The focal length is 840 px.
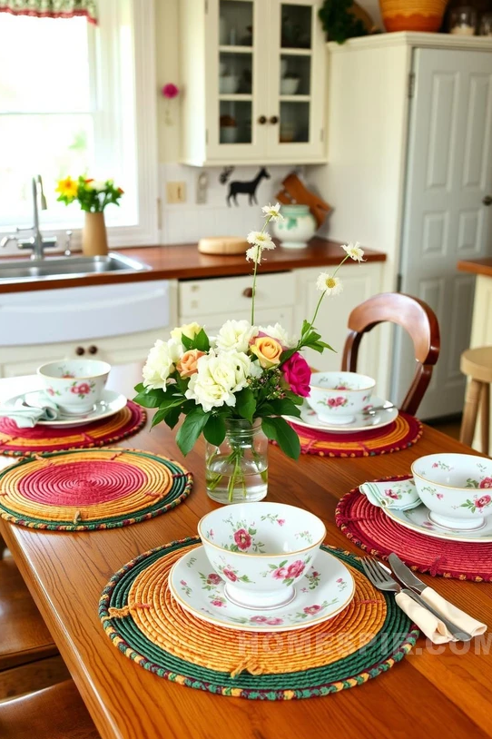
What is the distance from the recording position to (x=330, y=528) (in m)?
1.33

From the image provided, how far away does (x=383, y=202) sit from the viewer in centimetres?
379

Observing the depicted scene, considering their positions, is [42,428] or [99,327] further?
[99,327]

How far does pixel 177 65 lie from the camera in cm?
381

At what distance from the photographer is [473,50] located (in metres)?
3.69

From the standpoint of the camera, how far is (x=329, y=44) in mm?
3866

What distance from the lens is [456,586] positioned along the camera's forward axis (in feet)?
3.81

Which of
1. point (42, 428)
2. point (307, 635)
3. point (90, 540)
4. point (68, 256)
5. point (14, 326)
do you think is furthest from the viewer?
point (68, 256)

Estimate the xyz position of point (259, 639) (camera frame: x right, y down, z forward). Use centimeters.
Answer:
(2, 33, 102)

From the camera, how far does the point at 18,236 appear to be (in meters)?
3.69

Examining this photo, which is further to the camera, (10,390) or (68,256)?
(68,256)

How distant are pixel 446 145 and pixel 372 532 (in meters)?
2.83

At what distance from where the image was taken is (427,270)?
3860 millimetres

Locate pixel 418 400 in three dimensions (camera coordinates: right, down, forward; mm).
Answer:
(425, 77, 2067)

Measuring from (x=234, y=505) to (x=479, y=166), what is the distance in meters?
3.14

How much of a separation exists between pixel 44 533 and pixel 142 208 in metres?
2.78

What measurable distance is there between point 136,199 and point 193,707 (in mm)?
3251

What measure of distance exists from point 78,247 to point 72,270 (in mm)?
235

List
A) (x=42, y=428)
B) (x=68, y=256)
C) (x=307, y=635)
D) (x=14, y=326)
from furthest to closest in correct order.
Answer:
(x=68, y=256), (x=14, y=326), (x=42, y=428), (x=307, y=635)

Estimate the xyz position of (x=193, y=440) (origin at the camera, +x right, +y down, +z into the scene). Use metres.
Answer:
(-0.08, 0.11, 1.31)

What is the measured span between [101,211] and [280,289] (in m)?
0.84

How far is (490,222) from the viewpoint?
157 inches

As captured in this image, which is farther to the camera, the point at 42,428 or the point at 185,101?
the point at 185,101
